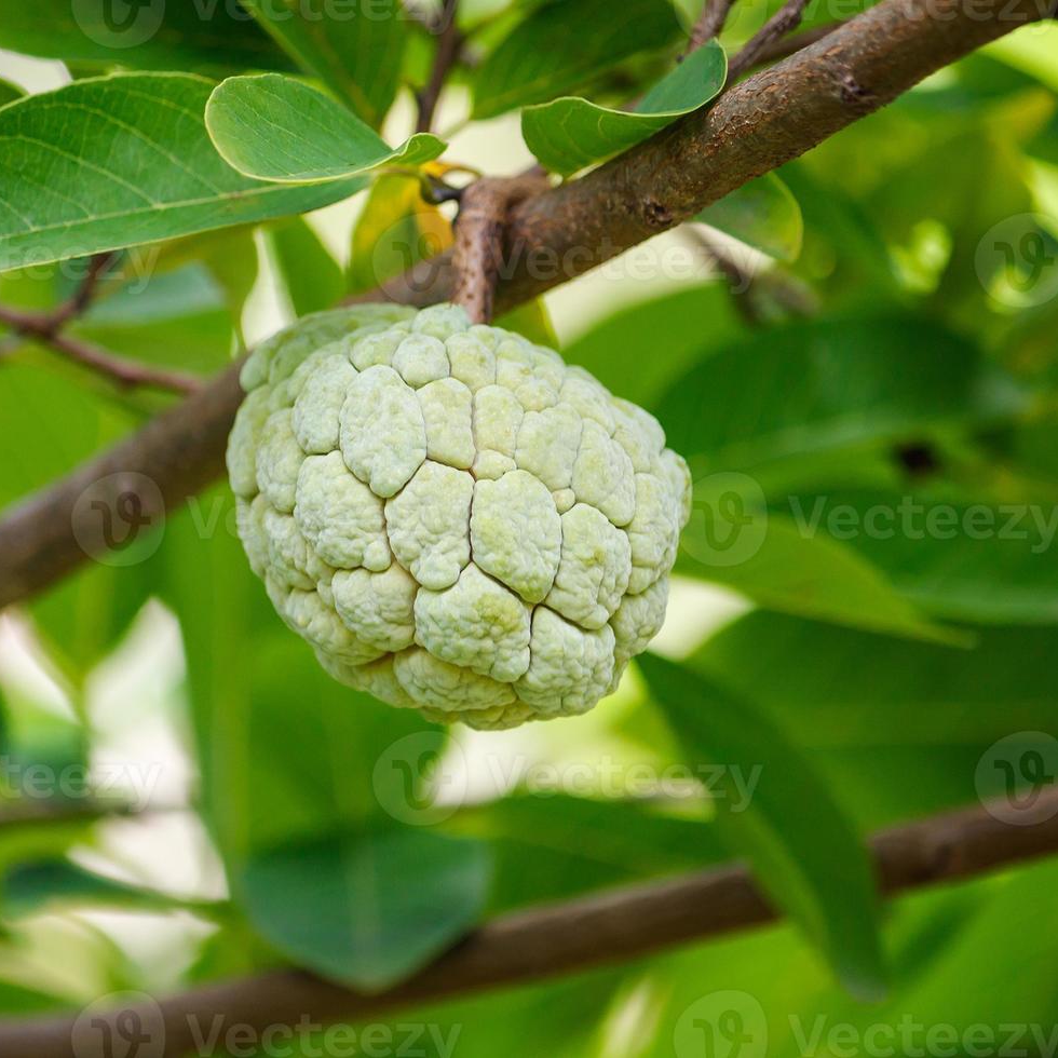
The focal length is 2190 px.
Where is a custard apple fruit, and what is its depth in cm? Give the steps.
Pixel: (453, 512)
Edges: (244, 376), (647, 639)
Size in the image = sqrt((647 - 244)^2 + (639 - 376)^2) = 481 px
Physical size ≈ 7.9 cm
Depth = focal length * physical size / size in the image = 2190 * 7.9 / 481 = 36.0 cm
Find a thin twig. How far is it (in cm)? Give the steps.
Pixel: (487, 236)
Edges: (464, 309), (504, 177)
Size in the image = sqrt((504 - 464)^2 + (309 - 177)^2) = 138 px
Physical size ≈ 2.5 cm
Depth = focal length * physical size / size in the image = 2190 * 2.5 / 138 = 39.7 cm
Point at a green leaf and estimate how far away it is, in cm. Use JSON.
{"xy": [56, 188], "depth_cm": 37.6}
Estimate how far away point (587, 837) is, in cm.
58.0
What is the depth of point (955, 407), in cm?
51.2
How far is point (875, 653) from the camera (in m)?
0.57
